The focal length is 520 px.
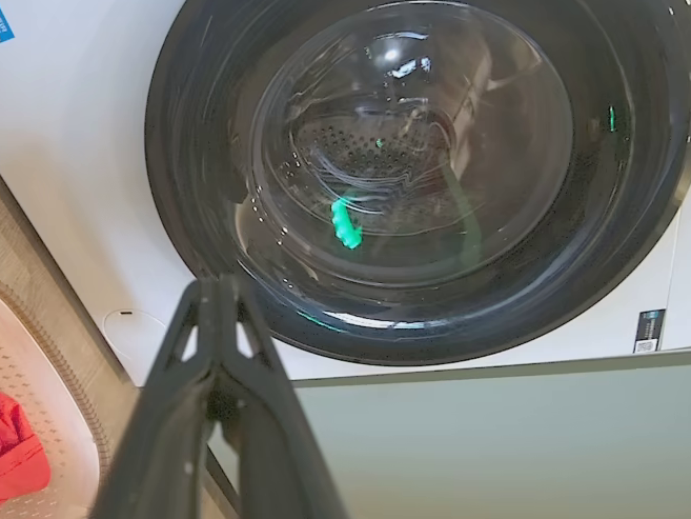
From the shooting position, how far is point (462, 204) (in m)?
0.555

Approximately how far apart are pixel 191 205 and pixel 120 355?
0.351 meters

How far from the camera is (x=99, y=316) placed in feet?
2.254

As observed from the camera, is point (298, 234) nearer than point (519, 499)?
Yes

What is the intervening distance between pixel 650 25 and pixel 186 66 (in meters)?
0.351

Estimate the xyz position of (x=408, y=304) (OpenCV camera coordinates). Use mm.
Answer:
(64, 48, 589)

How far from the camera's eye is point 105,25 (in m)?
0.432

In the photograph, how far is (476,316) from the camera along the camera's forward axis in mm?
586

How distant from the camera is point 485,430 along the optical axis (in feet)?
2.642

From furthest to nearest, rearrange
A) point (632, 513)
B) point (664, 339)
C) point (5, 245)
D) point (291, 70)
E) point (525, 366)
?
point (632, 513) → point (525, 366) → point (664, 339) → point (5, 245) → point (291, 70)

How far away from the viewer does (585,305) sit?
1.868ft

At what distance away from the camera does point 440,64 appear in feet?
1.532

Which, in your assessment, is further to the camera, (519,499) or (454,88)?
(519,499)

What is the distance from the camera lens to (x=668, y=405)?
0.736m

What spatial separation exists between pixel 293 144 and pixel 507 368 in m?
0.403

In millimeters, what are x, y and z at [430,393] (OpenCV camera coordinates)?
(111, 181, 756)

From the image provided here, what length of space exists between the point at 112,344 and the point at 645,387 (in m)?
0.700

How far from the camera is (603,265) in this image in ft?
1.771

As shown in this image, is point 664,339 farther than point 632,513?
No

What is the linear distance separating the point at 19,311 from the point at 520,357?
1.829ft

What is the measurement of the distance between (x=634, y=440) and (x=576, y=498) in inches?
6.82

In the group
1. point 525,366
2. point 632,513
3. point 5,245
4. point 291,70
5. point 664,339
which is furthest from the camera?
point 632,513

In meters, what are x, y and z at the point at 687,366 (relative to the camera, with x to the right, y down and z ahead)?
(0.385, 0.121, 0.684)
